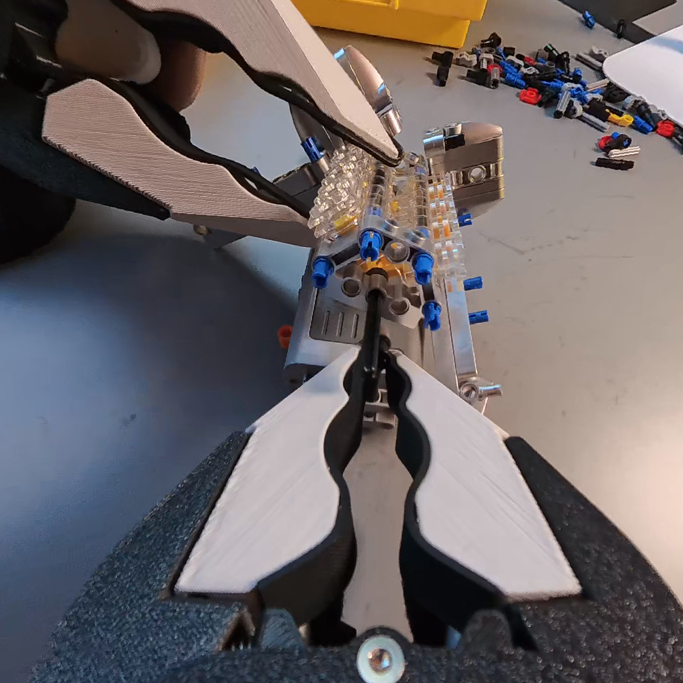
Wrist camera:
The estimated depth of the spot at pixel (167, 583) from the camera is 6.3 cm.
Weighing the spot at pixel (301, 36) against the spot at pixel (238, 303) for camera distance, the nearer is the spot at pixel (301, 36).
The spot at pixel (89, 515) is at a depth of 16.1 cm.
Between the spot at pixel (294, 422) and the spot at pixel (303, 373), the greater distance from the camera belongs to the spot at pixel (303, 373).
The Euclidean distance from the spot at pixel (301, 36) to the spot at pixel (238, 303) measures 11.5 cm.
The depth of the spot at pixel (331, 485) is 7.9 cm.
